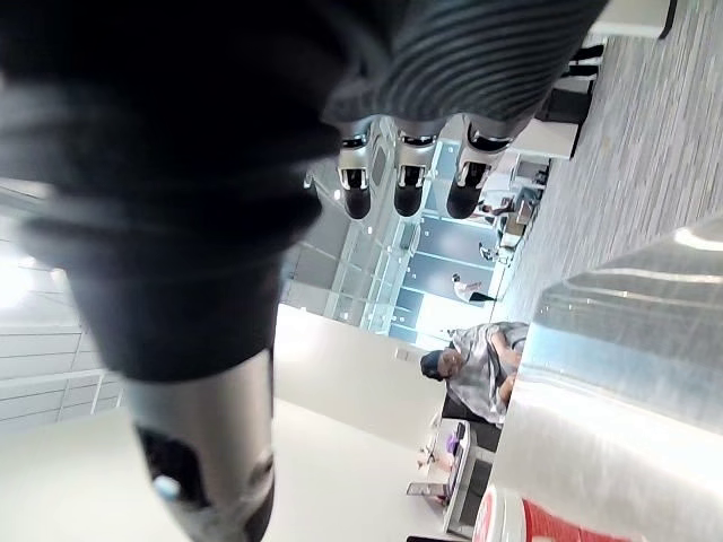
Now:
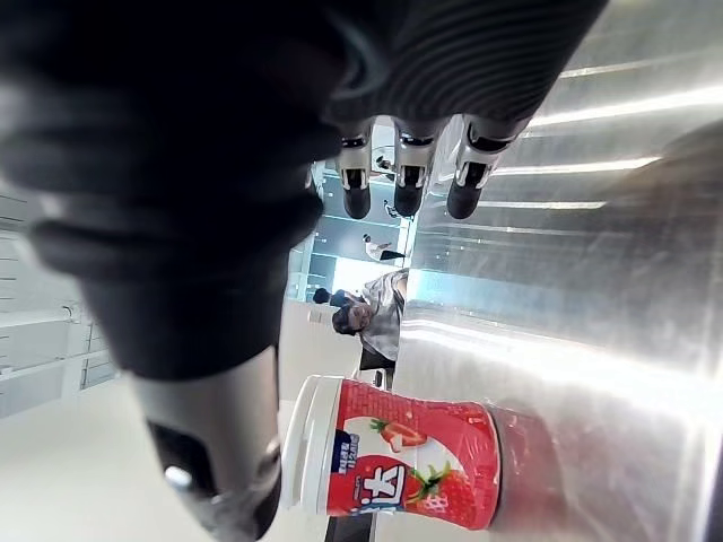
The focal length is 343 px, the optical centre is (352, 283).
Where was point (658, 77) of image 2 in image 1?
out of view
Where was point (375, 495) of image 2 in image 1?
out of view
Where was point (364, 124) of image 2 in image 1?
on the gripper
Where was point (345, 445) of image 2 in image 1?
out of view
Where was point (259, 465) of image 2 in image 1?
on the gripper
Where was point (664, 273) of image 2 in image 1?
out of view
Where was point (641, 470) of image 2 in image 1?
out of view
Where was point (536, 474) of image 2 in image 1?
out of view
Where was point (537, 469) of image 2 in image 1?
out of view
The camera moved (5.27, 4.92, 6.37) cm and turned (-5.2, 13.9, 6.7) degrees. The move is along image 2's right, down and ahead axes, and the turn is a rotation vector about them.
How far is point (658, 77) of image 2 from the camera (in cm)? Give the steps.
In image 1: out of view, so can't triangulate
Depth by eye ≈ 10.6 cm
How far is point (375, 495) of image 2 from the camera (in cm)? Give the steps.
In image 1: out of view, so can't triangulate
Depth by eye ≈ 14.9 cm
